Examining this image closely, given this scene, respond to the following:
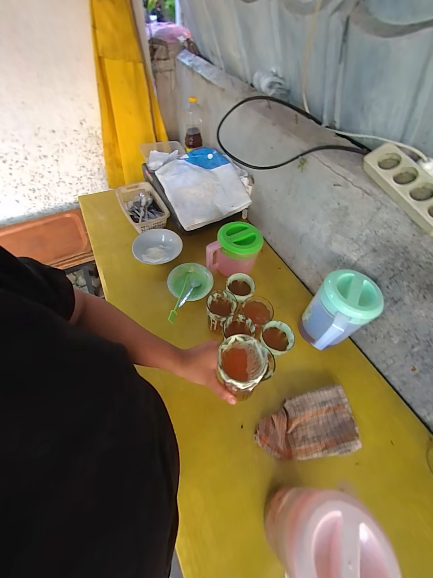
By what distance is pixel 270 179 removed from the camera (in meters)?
0.779

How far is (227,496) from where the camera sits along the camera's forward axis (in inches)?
21.50

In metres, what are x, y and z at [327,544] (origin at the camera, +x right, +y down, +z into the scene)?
(0.140, 0.319, 0.351)

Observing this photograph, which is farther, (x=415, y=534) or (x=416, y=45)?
(x=415, y=534)

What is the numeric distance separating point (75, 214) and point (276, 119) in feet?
3.715

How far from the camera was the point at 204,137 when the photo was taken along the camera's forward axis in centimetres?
99.0

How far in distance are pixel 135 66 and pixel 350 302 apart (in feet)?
3.940

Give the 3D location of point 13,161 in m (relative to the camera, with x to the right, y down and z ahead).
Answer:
(-0.998, -0.635, 1.110)

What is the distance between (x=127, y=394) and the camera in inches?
12.16

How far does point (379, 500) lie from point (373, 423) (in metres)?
0.141

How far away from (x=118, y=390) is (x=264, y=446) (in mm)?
413

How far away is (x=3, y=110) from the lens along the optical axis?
0.937 metres

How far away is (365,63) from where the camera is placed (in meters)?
0.436

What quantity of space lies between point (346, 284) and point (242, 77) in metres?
0.886

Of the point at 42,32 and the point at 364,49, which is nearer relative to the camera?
the point at 364,49

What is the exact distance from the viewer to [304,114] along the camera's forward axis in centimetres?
63.1

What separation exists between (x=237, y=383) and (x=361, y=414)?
0.448m

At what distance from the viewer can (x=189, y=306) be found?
2.547 ft

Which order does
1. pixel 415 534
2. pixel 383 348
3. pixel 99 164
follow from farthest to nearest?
pixel 99 164 > pixel 383 348 > pixel 415 534

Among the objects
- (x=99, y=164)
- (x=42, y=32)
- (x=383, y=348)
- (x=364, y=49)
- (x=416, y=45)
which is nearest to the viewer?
(x=416, y=45)

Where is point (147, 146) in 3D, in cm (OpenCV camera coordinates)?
(-30.4, -63.4, 99.7)

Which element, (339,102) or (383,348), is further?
(383,348)

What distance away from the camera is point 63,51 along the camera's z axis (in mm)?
882
